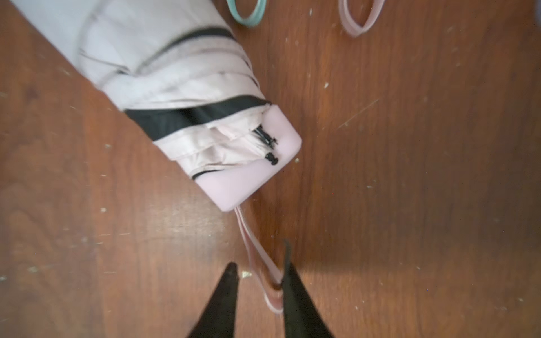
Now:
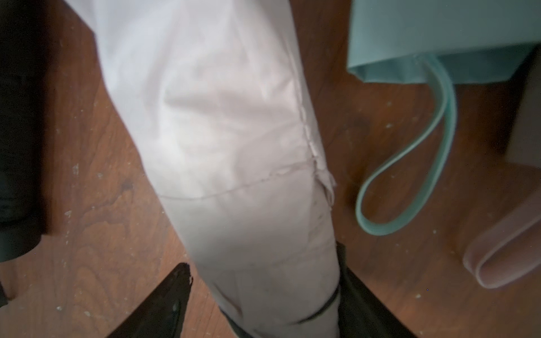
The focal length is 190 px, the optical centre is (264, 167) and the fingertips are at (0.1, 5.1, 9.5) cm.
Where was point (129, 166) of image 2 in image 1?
[29, 73]
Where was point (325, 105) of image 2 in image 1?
out of view
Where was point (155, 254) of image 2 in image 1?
[79, 159]
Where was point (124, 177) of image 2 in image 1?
[27, 86]
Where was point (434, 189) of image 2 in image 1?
out of view
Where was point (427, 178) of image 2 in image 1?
out of view
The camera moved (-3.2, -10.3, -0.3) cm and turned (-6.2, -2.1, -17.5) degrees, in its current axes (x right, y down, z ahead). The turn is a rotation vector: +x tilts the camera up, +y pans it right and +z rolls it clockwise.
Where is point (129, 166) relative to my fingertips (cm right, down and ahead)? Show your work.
Same point in image 1: (29, 73)
Lens distortion: small
Corrected for the turn = (29, 73) rotated by (6.2, 2.1, 17.5) degrees = (71, -19)
Shift in y = -19 - 166 = -185 px
Pixels from centre = -19 - 167 = -186 px
Depth = (focal length · move down - pixels from centre · move ahead) / shift = (190 · (-10.3) - (-186) · (-0.3)) / (-185) = (-1957 - 55.8) / (-185) = -2012.8 / (-185) = 10.9 cm
Right of the camera = (x - centre x) · depth / focal length = (129 - 264) · 10.9 / 190 = -7.7 cm
Down from the camera = (y - centre y) · depth / focal length = (166 - 167) · 10.9 / 190 = -0.1 cm
Offset = (right, down, depth) - fingertips = (-7.7, -0.1, 10.9) - (0.1, 5.1, 9.5) = (-7.8, -5.2, 1.4) cm
Between the fingers? no
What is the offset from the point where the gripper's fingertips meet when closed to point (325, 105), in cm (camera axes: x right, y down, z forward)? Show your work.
Same point in image 1: out of view, so can't triangulate
Depth ≈ 8.6 cm
Right of the camera ≈ 2.8 cm
Down from the camera ≈ -2.6 cm
Offset = (right, down, depth) - fingertips = (2.8, -2.6, 8.6) - (0.1, 5.1, 9.5) = (2.7, -7.7, -0.9) cm
Between the fingers? no
